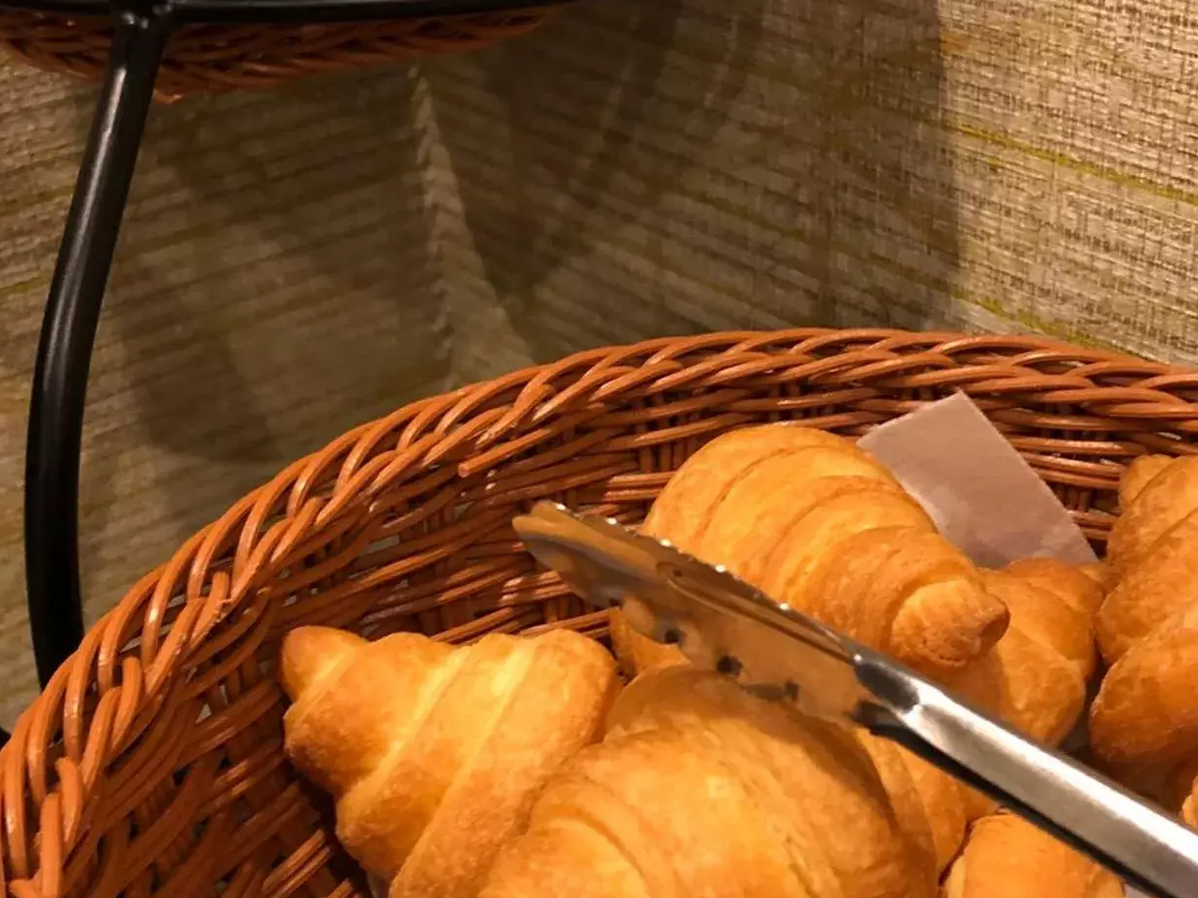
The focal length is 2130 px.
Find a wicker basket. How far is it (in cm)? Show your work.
Position in the image: (249, 45)
Opposite edges: (6, 51), (551, 14)
Span in the image = sqrt((551 - 6)^2 + (51 - 14)^2) = 546 px
Physical span ≈ 14.6 cm
Distance = focal length * physical span / span in the image = 2130 * 14.6 / 546 = 57.0 cm
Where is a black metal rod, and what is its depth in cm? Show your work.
Position in the image: (82, 333)
Opposite edges: (40, 676), (129, 5)
Span in the image = sqrt((129 - 40)^2 + (676 - 5)^2) = 677 px
Physical span ≈ 17.8 cm
Distance = focal length * physical span / span in the image = 2130 * 17.8 / 677 = 56.0 cm
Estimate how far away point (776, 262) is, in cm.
71.3
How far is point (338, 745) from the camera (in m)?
0.503
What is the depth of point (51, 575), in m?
0.558
